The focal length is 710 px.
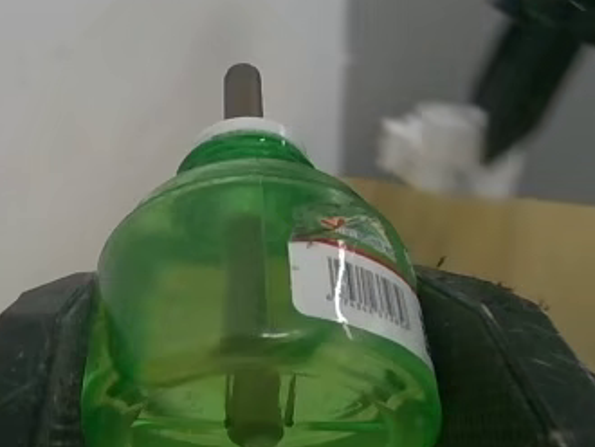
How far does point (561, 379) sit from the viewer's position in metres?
0.070

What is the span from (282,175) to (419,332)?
0.026 metres

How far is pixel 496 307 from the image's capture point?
8.2cm

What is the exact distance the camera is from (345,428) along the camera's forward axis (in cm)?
8.2

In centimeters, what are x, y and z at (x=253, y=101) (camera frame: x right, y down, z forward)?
(-0.9, -2.4, 14.4)

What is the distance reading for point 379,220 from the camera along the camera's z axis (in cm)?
9.4

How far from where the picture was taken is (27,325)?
7.6 centimetres

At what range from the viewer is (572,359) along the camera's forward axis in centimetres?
7.4

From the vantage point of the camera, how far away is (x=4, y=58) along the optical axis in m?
0.244

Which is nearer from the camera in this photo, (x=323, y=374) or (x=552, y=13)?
(x=323, y=374)

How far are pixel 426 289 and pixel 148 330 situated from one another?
0.035 m

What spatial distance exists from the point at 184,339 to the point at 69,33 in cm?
23.9

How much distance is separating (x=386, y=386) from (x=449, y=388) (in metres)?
0.010

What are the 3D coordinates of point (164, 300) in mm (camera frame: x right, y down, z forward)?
(-15, 8, 77)

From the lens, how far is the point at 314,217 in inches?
3.35

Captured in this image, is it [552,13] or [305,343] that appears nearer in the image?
[305,343]

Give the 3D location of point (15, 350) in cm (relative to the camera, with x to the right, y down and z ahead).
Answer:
(-2.9, 1.3, 7.1)

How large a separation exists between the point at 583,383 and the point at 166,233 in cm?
4.7

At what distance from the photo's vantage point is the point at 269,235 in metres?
0.080

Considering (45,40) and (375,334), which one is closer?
(375,334)
